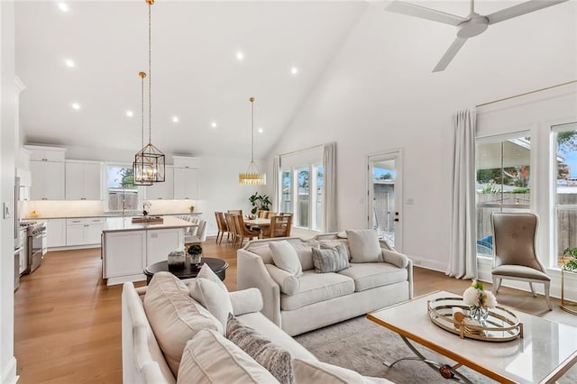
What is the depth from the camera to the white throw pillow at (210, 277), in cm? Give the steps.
Edge pixels: (196, 276), (227, 290)
Physical span across the line of sight: about 23.9 cm
Apparent span = sqrt((227 - 196)^2 + (290 - 276)^2) = 34 px
Focal length: about 290 px
Depth = focal length * physical span / apparent span = 290 * 23.9 / 34 = 203.9 cm
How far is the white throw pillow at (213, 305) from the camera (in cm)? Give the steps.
Edge pixels: (189, 285), (226, 325)
Physical span across the line of sight: about 30.1 cm
Apparent span = sqrt((226 - 189)^2 + (325 - 285)^2) = 54 px
Depth = focal length * physical span / apparent span = 290 * 30.1 / 54 = 161.6 cm
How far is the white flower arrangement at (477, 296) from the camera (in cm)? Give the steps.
Edge pixels: (462, 297), (496, 297)
Physical span across the line of sight: about 24.4 cm
Apparent span = 496 - 462 = 34 px
Depth = focal length * physical span / apparent span = 290 * 24.4 / 34 = 208.1 cm
